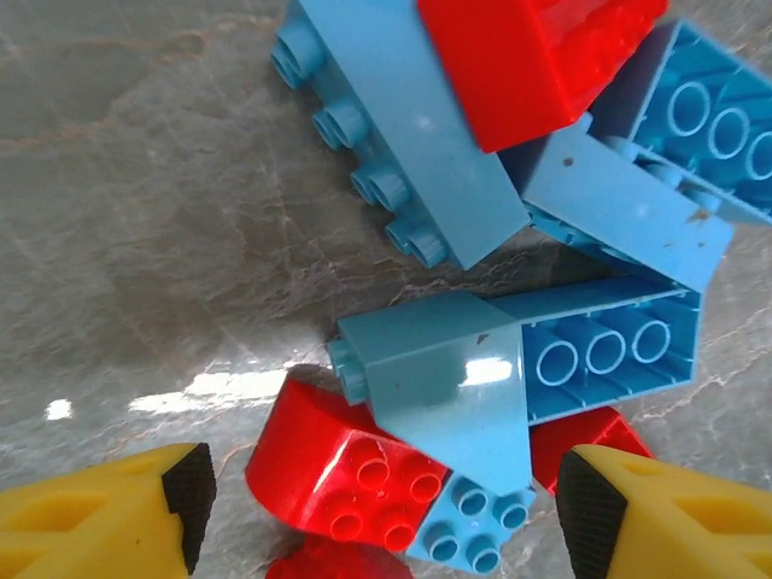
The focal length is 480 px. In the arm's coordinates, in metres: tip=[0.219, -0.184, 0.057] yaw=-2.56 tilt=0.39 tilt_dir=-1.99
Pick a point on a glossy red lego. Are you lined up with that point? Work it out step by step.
Glossy red lego: at (331, 475)
Spot straight below the gripper: (343, 391)
Offset right in the picture ≈ -0.006 m
Offset up in the picture ≈ -0.019 m
Picture right, in the arm's axes = (cos(yaw), sin(yaw)) = (cos(-2.56), sin(-2.56)) = (-0.836, -0.549)
Picture up, in the arm's axes = (-sin(yaw), cos(yaw)) = (0.549, -0.836)
Move = offset right * picture right + offset up * picture up = -0.006 * (-0.836, -0.549) + (-0.019) * (0.549, -0.836) = (-0.005, 0.019) m
Target = tip + move = (0.219, -0.184) + (-0.005, 0.019) = (0.214, -0.165) m
Distance to move = sqrt((-0.005)^2 + 0.019^2) = 0.01965 m
Lined up (within 0.02 m)? 0.01965 < 0.02, so yes
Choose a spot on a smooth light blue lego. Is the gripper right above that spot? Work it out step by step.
Smooth light blue lego: at (363, 53)
Spot straight below the gripper: (343, 391)
Offset right in the picture ≈ 0.001 m
Offset up in the picture ≈ 0.078 m
Picture right, in the arm's axes = (cos(yaw), sin(yaw)) = (cos(-2.56), sin(-2.56)) = (-0.836, -0.549)
Picture up, in the arm's axes = (-sin(yaw), cos(yaw)) = (0.549, -0.836)
Move = offset right * picture right + offset up * picture up = 0.001 * (-0.836, -0.549) + 0.078 * (0.549, -0.836) = (0.042, -0.066) m
Target = tip + move = (0.219, -0.184) + (0.042, -0.066) = (0.261, -0.250) m
Distance to move = sqrt(0.042^2 + (-0.066)^2) = 0.078 m
Lined up (within 0.02 m)? 0.078 >= 0.02, so no
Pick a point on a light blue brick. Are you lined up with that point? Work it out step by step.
Light blue brick: at (432, 362)
Spot straight below the gripper: (343, 391)
Offset right in the picture ≈ 0.016 m
Offset up in the picture ≈ 0.015 m
Picture right, in the arm's axes = (cos(yaw), sin(yaw)) = (cos(-2.56), sin(-2.56)) = (-0.836, -0.549)
Picture up, in the arm's axes = (-sin(yaw), cos(yaw)) = (0.549, -0.836)
Move = offset right * picture right + offset up * picture up = 0.016 * (-0.836, -0.549) + 0.015 * (0.549, -0.836) = (-0.005, -0.021) m
Target = tip + move = (0.219, -0.184) + (-0.005, -0.021) = (0.214, -0.205) m
Distance to move = sqrt((-0.005)^2 + (-0.021)^2) = 0.022 m
Lined up (within 0.02 m)? 0.022 >= 0.02, so no
